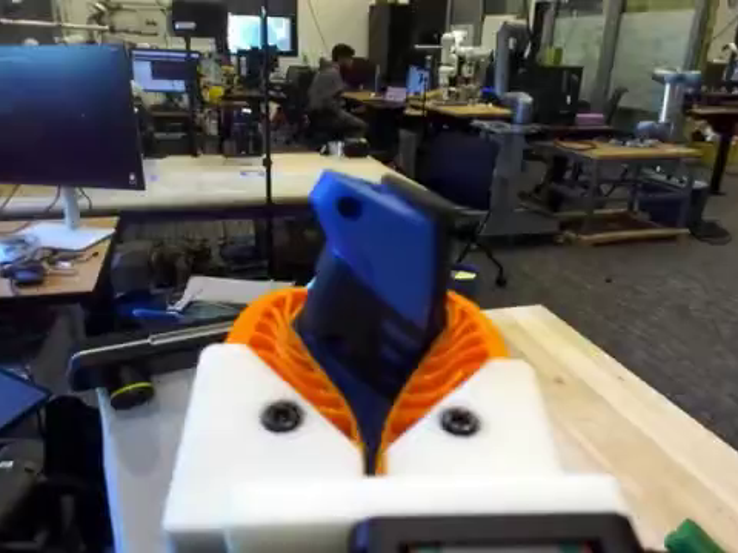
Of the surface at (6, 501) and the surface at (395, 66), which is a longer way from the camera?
the surface at (395, 66)
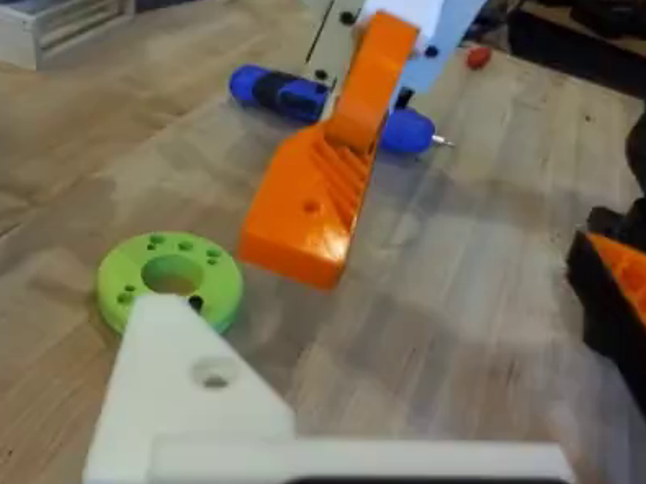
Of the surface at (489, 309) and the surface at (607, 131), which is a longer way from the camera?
the surface at (607, 131)
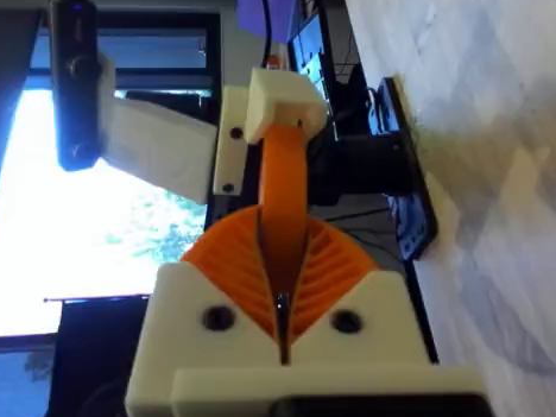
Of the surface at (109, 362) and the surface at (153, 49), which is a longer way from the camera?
the surface at (153, 49)
